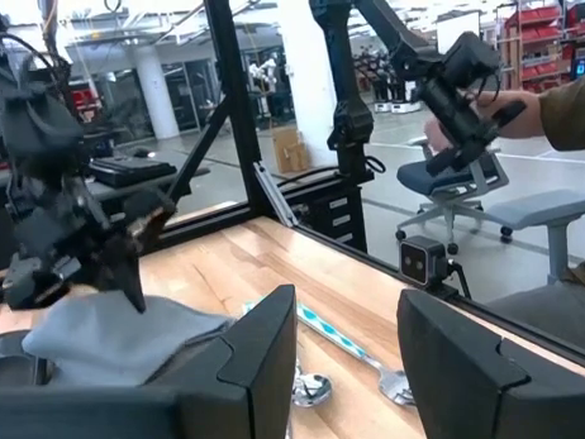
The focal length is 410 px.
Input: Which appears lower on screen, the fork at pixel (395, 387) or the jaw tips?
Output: the fork at pixel (395, 387)
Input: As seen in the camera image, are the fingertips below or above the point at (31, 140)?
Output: below
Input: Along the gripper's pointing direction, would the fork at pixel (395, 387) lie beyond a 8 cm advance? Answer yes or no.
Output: yes
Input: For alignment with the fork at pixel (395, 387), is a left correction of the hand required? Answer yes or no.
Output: no
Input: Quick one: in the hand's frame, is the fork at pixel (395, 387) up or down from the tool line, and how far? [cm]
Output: down by 17.4 cm
